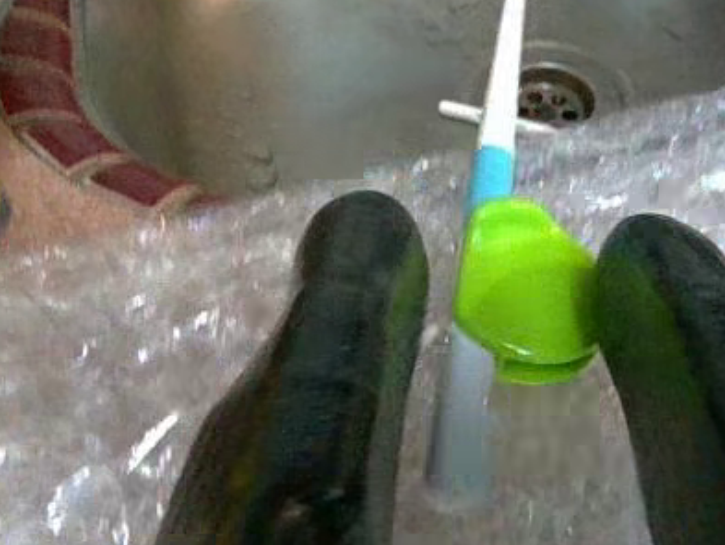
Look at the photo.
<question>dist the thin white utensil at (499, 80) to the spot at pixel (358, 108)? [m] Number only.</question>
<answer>0.241</answer>
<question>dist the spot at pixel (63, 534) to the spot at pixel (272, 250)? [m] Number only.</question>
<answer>0.048</answer>
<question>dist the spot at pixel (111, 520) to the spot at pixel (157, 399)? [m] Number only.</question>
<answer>0.016</answer>
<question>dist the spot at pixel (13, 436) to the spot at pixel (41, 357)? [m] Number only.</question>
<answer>0.012</answer>
